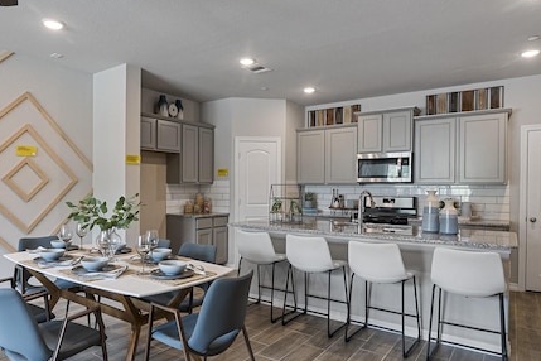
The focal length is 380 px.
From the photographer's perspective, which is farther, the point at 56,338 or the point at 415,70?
the point at 415,70

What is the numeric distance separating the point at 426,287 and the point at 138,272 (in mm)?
2467

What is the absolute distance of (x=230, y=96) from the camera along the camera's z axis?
5989 mm

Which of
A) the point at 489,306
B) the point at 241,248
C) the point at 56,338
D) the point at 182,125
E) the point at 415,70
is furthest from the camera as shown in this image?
the point at 182,125

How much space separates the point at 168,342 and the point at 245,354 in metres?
1.07

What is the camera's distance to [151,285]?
204cm

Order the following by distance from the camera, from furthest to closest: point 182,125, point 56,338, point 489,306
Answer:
point 182,125
point 489,306
point 56,338

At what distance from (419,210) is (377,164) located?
0.86 m

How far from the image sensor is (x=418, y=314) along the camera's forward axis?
11.0 ft

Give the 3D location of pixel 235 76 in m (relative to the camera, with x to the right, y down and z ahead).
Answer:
(-0.47, -1.33, 4.89)

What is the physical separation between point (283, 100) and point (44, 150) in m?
3.60

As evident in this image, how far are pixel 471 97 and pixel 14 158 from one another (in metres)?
5.69

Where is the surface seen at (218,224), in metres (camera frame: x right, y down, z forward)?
(-0.83, 0.68, 5.97)

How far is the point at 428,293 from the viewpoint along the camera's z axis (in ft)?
11.4

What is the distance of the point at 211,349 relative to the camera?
81.9 inches

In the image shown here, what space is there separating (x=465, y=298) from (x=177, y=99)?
456cm

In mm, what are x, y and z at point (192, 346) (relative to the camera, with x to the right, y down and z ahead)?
(-431, 900, 2053)

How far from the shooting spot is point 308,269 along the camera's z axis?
350 centimetres

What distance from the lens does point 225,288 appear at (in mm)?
2000

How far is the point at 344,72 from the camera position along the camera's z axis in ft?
15.8

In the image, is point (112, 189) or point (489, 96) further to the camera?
point (489, 96)

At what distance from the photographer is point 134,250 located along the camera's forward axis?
3.11m

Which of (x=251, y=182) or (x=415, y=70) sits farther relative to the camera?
(x=251, y=182)
